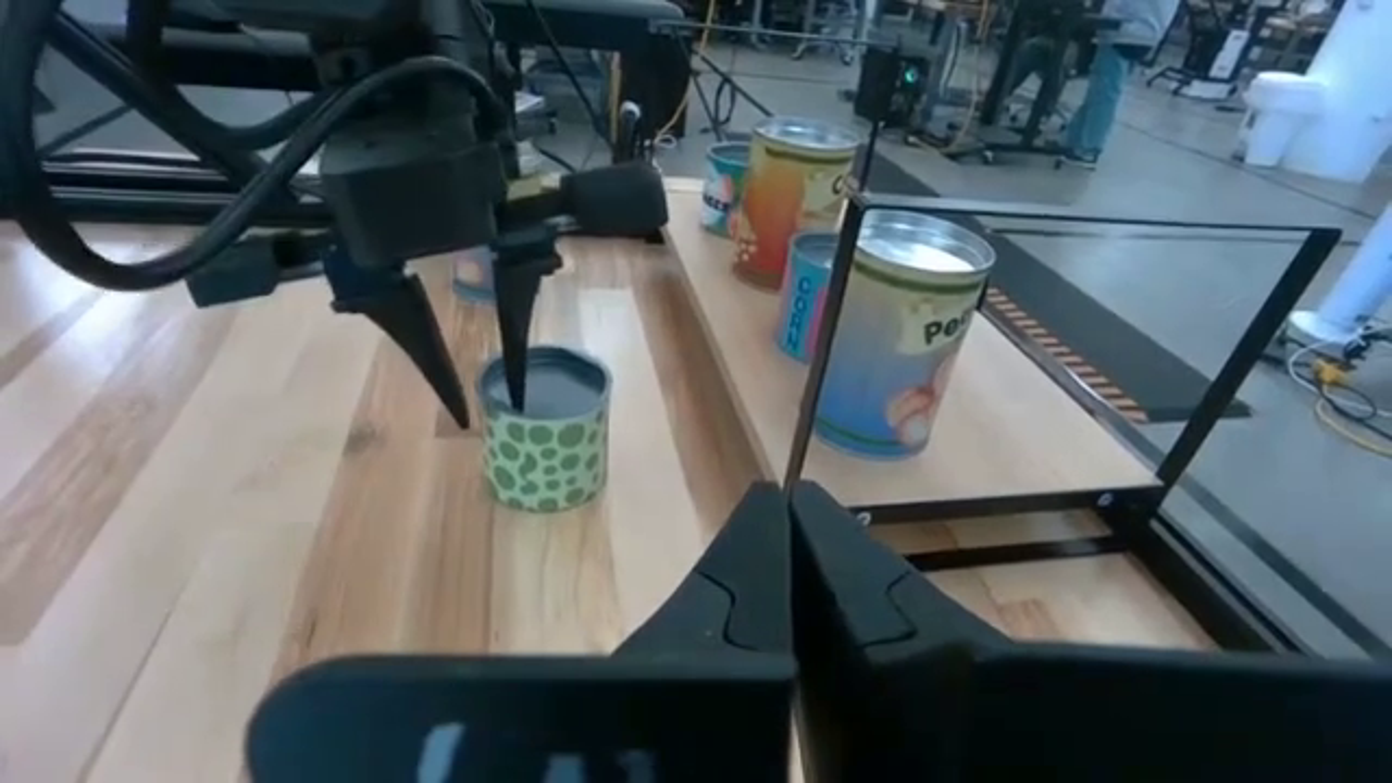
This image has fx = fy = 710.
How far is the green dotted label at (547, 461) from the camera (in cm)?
33.9
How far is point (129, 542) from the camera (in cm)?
30.3
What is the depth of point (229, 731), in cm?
24.1
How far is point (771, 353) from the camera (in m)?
0.412
